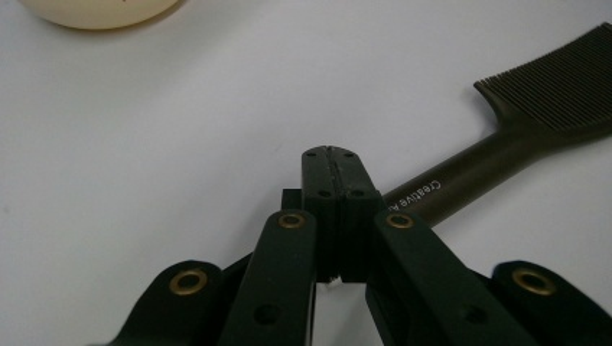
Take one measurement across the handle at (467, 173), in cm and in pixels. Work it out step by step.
Real span ≈ 1.8 cm
Edge pixels: (457, 154), (480, 195)
Span in the image = √((480 − 457)² + (195 − 154)²) = 47 px
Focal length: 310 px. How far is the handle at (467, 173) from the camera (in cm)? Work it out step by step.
Depth = focal length × real span ÷ span in the image = 310 × 1.8 ÷ 47 = 11.9 cm
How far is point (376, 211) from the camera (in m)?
0.079
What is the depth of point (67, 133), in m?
0.139
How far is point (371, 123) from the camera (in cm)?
14.7
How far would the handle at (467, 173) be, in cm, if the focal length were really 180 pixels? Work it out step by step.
Depth = focal length × real span ÷ span in the image = 180 × 1.8 ÷ 47 = 6.9 cm
